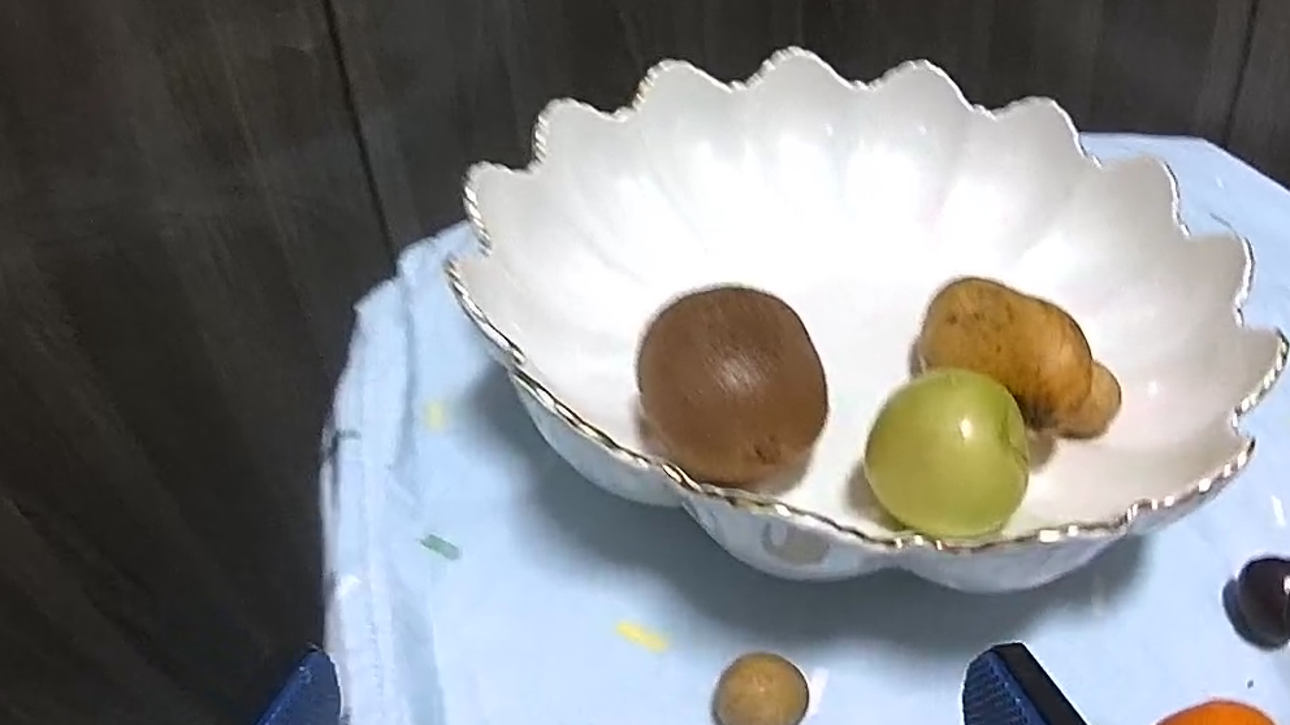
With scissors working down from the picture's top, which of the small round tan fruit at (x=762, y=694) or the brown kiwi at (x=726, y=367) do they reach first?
The brown kiwi
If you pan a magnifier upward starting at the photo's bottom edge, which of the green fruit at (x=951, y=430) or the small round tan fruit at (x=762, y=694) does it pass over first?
The small round tan fruit
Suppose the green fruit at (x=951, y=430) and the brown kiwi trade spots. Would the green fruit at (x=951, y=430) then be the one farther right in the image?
No
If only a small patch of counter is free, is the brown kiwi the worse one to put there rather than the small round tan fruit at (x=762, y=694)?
Yes
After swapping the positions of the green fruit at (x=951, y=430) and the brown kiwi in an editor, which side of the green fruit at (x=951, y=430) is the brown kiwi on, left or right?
Right
